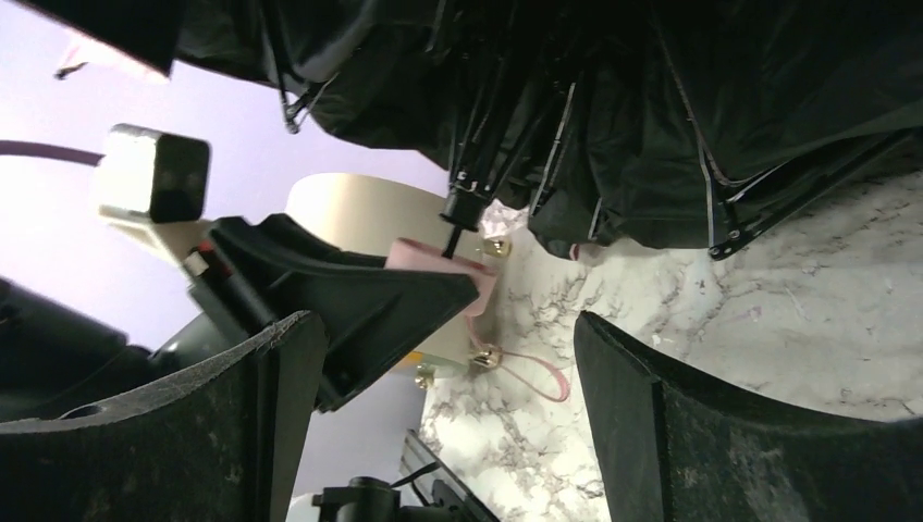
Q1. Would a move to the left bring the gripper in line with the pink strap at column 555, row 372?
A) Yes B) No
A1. B

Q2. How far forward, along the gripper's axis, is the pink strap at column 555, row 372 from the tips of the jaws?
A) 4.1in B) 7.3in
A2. A

